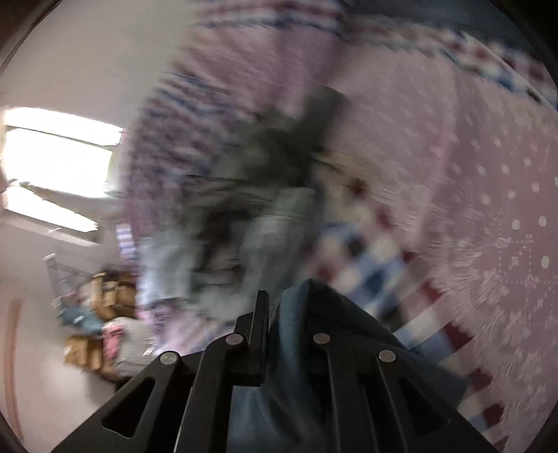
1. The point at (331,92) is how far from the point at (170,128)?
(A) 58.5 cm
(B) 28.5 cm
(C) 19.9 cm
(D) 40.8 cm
(A) 58.5 cm
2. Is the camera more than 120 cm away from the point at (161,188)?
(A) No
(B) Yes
(A) No
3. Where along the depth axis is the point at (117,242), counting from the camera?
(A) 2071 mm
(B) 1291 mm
(B) 1291 mm
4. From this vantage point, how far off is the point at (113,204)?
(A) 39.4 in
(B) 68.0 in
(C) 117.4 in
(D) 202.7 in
(A) 39.4 in
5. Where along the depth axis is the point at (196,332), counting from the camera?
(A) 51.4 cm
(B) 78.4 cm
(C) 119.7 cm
(A) 51.4 cm
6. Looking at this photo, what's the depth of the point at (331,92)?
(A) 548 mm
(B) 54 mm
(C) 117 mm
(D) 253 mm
(D) 253 mm
